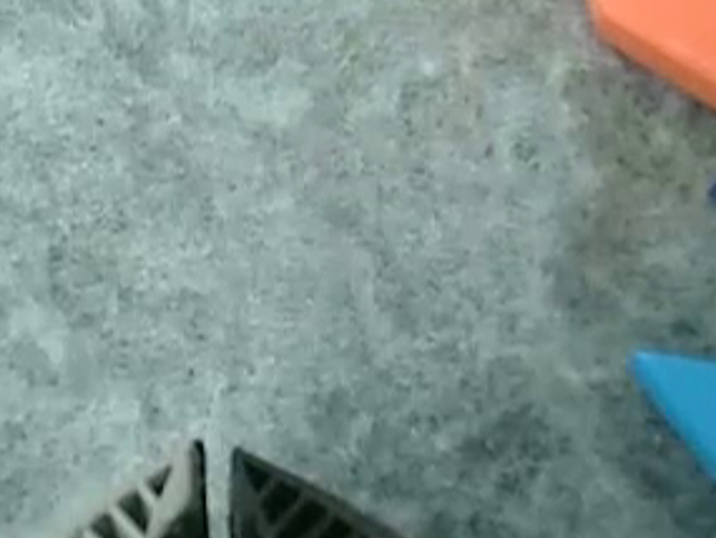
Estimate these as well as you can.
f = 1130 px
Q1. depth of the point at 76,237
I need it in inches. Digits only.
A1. 6.3

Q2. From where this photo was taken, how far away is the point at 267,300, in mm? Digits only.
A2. 153

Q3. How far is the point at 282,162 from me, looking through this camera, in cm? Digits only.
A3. 15.9

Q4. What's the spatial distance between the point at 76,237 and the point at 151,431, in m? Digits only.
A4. 0.030

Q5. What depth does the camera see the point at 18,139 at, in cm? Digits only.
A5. 16.5

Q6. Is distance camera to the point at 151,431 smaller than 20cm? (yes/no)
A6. yes

